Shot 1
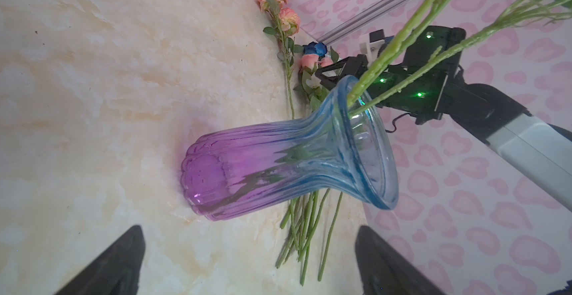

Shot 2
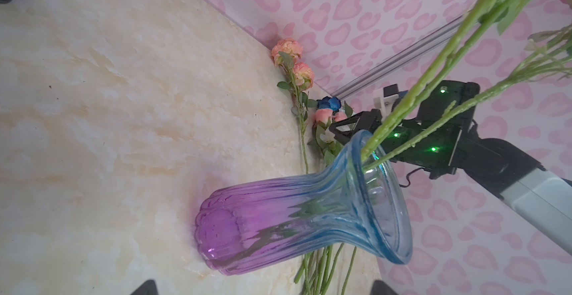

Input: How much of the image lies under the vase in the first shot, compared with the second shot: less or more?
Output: more
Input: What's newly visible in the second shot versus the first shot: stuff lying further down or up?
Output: up
